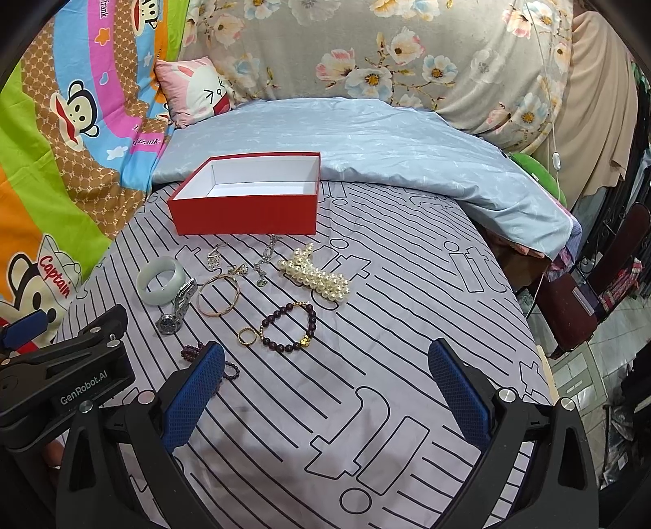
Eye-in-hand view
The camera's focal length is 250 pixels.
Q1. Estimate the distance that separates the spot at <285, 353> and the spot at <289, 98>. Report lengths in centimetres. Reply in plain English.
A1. Best guess: 121.0 centimetres.

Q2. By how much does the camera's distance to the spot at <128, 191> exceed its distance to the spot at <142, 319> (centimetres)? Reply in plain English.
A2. My estimate is 19.4 centimetres.

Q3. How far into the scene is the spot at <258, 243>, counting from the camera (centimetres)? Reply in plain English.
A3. Maybe 34.3 centimetres.

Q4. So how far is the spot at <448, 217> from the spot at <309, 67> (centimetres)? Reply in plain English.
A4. approx 99.6 centimetres

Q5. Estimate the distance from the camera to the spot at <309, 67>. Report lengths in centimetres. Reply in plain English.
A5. It's 86.7 centimetres away.

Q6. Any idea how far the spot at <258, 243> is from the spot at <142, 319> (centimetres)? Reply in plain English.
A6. approx 19.0 centimetres

